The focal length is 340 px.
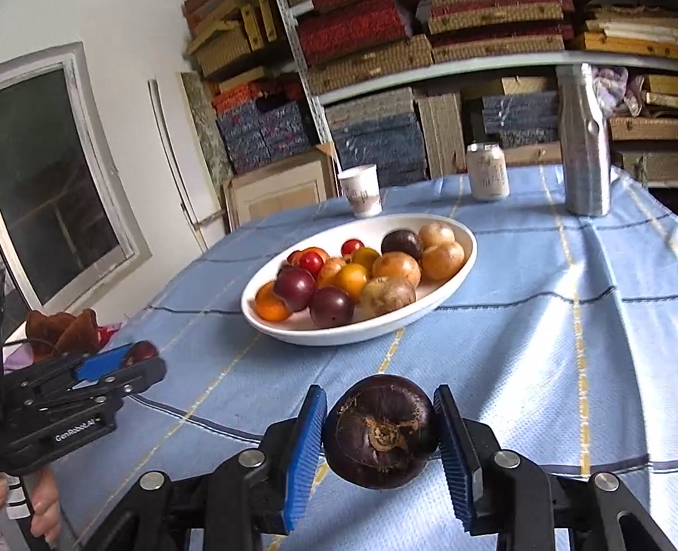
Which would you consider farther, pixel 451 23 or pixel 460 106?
pixel 460 106

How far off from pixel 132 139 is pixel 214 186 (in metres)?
0.54

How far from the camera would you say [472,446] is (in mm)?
73

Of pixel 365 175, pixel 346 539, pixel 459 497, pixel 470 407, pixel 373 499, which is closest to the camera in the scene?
pixel 459 497

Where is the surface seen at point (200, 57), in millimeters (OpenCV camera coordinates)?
(-787, -1198, 1486)

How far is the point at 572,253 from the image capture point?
30.6 cm

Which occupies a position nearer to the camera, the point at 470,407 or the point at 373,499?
the point at 373,499

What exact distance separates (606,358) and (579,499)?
17.9 centimetres

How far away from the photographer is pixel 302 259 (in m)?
0.36

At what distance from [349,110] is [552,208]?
1184mm

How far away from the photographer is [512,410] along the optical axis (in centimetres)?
17.6

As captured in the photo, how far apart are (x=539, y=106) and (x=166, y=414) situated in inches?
57.30

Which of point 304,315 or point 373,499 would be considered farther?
point 304,315

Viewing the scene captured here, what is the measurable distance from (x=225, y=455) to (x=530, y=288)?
297 mm

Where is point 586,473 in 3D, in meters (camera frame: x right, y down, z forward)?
(0.127, 0.102, 0.121)

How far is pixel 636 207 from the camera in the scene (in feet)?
1.09

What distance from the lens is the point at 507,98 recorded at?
109.7cm

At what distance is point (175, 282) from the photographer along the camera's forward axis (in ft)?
2.04

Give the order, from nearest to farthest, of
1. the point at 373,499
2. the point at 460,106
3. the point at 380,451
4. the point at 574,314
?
1. the point at 380,451
2. the point at 373,499
3. the point at 574,314
4. the point at 460,106

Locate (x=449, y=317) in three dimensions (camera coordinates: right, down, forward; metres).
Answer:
(0.095, 0.036, 0.284)

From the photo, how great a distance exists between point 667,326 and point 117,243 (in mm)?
1744

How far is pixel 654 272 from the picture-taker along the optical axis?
8.86 inches

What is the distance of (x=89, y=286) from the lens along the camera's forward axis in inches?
47.39
